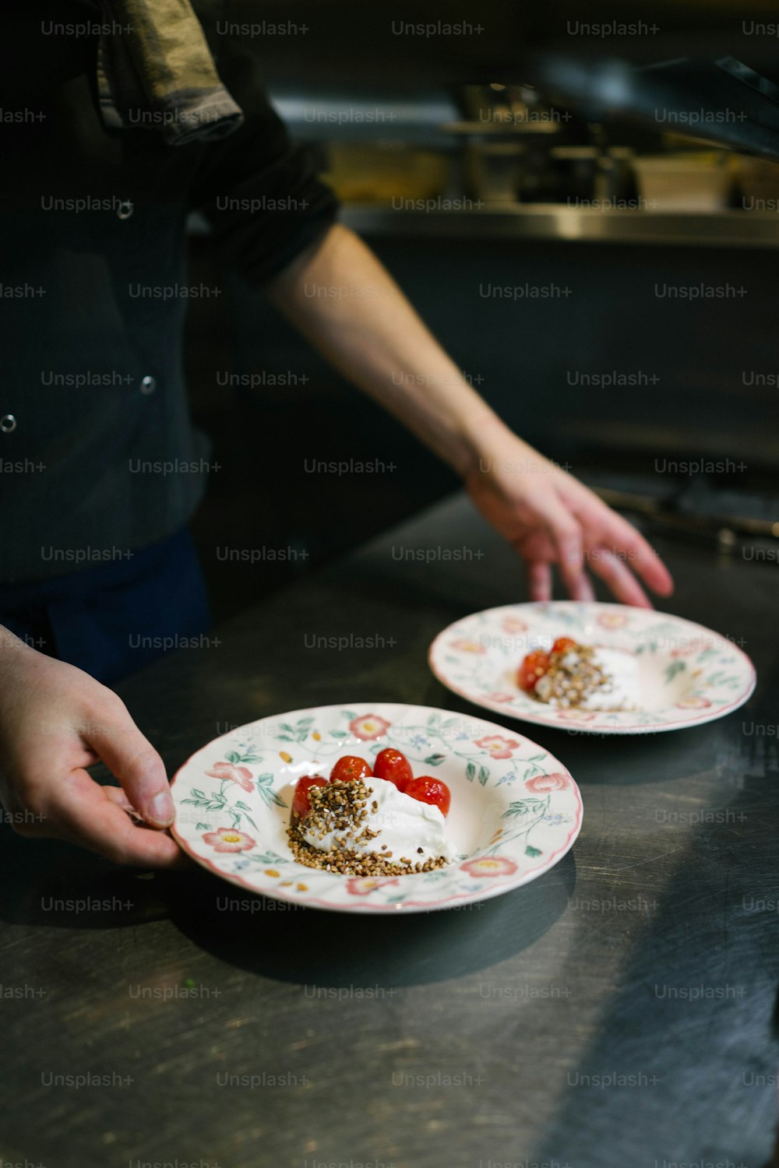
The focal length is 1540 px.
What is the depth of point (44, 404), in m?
1.112
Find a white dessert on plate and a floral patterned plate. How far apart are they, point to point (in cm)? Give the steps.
White dessert on plate: at (369, 831), depth ≈ 89.9 cm
Floral patterned plate: at (442, 744), depth ≈ 99.1 cm
Offset in the image plane ≈ 6.1 cm
Depth offset = 99.1 - 89.9 = 9.2 cm
Straight-line distance = sqrt(offset in the image plane^2 + depth offset^2) = sqrt(6.1^2 + 9.2^2) = 11.0 cm
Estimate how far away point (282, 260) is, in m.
1.265
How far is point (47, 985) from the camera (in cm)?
83.0
